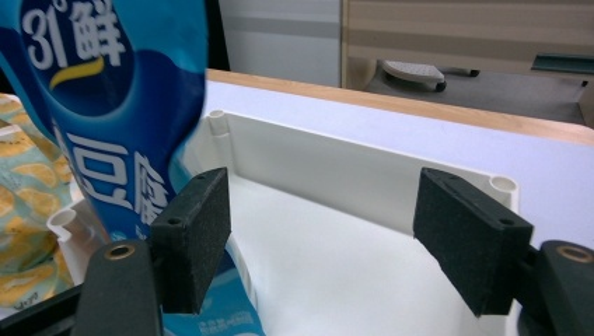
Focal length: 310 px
- measured depth of the blue pouch at (119, 105): 13.6cm
- less depth (the spot at (503, 297) vs the spot at (107, 303)): The spot at (107, 303)
- depth to the bare tray at (315, 174): 31.3cm
- viewer distance to the spot at (460, 261): 8.4cm
